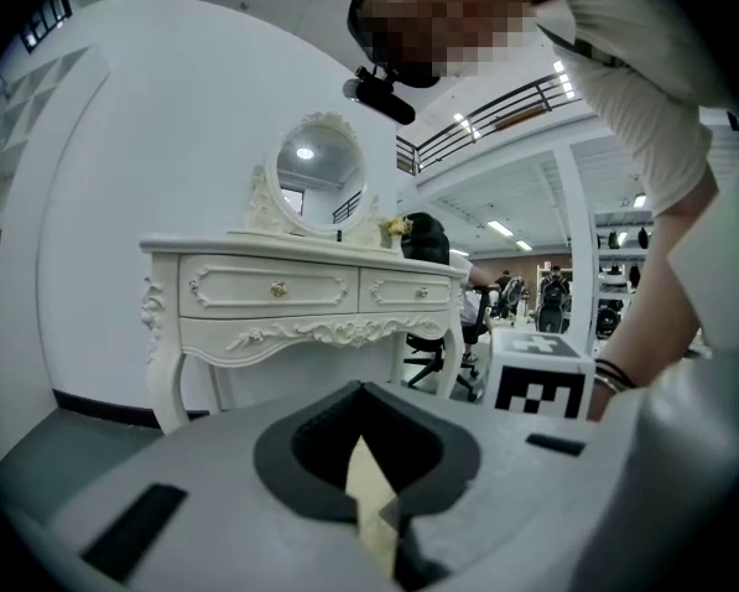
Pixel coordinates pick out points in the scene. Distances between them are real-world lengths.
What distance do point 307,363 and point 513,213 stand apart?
524.2cm

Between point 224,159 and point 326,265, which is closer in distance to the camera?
point 326,265

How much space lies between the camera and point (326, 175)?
0.833 metres

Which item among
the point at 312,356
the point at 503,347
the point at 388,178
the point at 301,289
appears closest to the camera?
the point at 503,347

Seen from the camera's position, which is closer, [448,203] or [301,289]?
[301,289]

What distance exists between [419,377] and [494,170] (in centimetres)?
285.0

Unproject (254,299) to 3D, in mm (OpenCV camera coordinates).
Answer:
(-219, 7, 322)

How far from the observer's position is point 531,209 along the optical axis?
322.9 centimetres

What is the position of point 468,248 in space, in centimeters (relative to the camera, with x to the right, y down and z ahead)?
(307.3, -146.1, 530.8)

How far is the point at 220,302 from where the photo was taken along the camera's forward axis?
0.286 meters

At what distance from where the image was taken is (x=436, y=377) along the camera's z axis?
4.178 ft

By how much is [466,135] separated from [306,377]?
3953 millimetres

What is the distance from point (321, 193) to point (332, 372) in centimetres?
89.4

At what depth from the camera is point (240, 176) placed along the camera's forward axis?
58.6cm

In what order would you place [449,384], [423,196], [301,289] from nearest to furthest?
[301,289] → [449,384] → [423,196]

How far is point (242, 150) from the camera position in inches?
22.39

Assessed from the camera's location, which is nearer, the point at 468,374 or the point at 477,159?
the point at 468,374

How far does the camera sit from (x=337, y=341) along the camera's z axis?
44.2cm

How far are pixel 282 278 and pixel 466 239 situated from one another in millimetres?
5937

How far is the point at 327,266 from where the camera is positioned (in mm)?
415

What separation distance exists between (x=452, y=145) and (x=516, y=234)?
12.110 feet

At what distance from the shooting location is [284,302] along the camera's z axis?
0.363m

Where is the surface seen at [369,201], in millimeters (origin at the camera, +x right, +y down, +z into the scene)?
(2, -497, 911)
